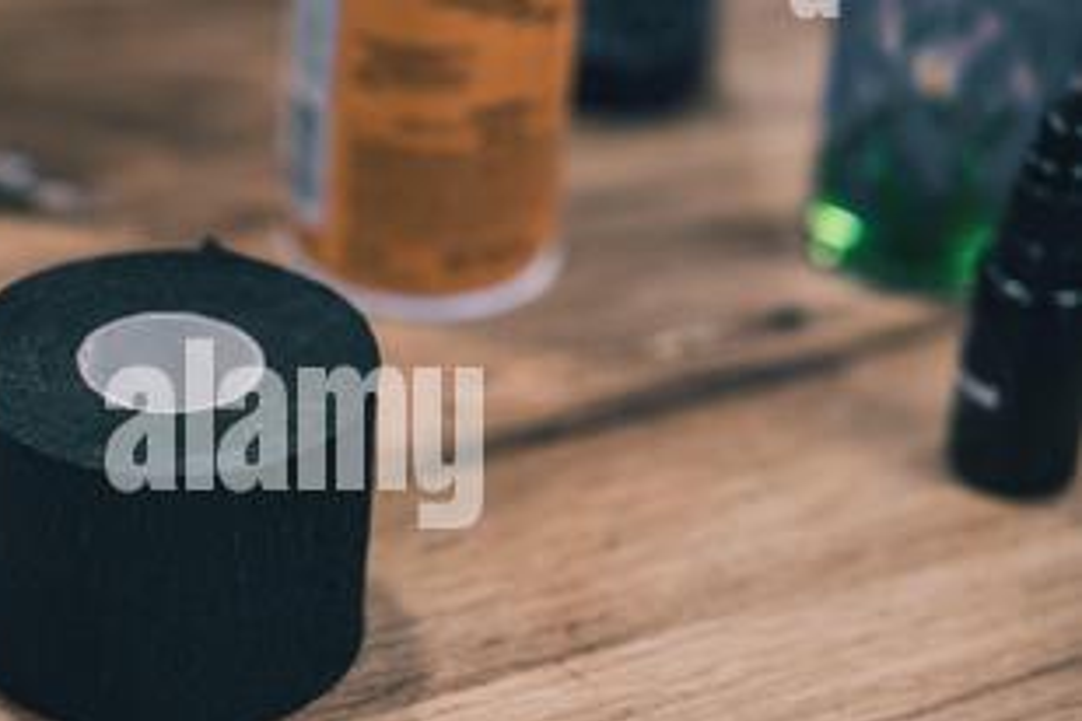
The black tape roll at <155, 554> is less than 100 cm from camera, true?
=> Yes.
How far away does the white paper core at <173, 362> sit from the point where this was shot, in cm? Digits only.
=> 72.0
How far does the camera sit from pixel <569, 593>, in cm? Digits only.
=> 75.3
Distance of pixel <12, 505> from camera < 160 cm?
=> Yes.
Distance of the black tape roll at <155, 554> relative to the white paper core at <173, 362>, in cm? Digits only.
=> 4.8
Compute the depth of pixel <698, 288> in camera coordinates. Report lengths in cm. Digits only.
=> 84.2
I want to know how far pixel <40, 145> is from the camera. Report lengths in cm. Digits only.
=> 87.9
